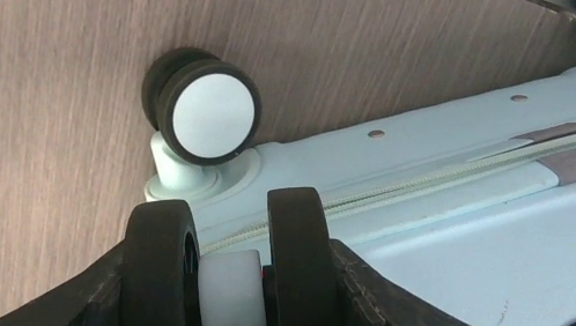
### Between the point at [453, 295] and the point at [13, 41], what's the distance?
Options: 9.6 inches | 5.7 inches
9.6 inches

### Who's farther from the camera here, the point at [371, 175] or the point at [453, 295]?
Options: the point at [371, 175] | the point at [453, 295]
the point at [371, 175]

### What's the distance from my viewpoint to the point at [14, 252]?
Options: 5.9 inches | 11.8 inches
11.8 inches

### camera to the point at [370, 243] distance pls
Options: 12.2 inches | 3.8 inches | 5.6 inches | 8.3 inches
8.3 inches

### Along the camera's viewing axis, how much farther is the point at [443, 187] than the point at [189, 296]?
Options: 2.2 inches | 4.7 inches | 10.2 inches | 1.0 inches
4.7 inches

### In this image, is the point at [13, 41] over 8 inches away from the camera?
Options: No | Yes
Yes

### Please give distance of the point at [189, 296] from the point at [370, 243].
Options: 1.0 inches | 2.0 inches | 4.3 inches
4.3 inches

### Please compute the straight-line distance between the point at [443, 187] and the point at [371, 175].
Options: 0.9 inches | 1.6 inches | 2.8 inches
1.6 inches

